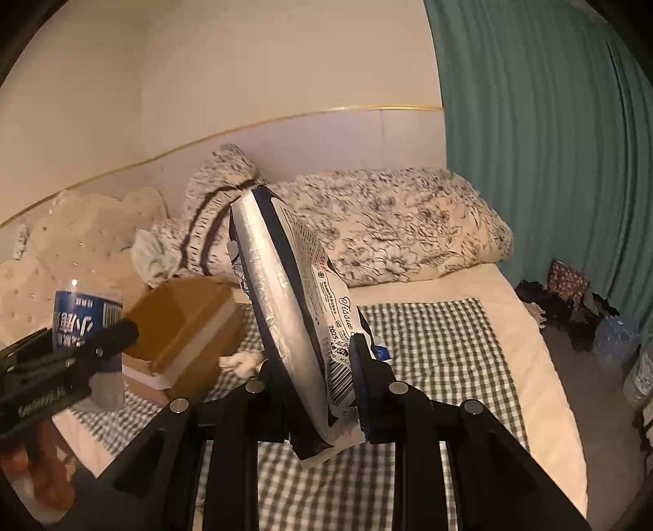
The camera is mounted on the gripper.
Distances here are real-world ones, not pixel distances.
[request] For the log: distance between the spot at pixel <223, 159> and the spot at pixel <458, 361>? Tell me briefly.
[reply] Approximately 120.5 cm.
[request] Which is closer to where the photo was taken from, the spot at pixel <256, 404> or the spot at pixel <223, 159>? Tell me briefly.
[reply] The spot at pixel <256, 404>, it seems.
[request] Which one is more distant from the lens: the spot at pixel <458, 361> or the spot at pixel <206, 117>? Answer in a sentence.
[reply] My answer is the spot at pixel <206, 117>.
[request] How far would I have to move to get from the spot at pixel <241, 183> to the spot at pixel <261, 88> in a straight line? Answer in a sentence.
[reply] It comes to 70.9 cm.
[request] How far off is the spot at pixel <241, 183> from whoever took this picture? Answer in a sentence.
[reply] Its depth is about 96.5 cm.
